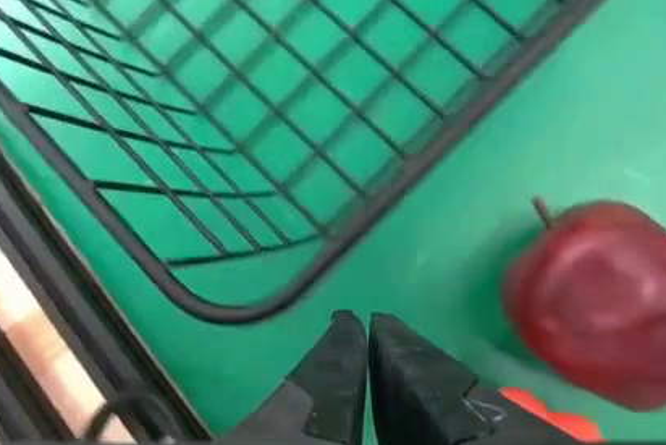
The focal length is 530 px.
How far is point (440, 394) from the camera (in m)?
0.070
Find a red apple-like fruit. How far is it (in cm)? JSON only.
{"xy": [610, 305], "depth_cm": 16.7}
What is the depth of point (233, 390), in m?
0.245
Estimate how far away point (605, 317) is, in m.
0.168
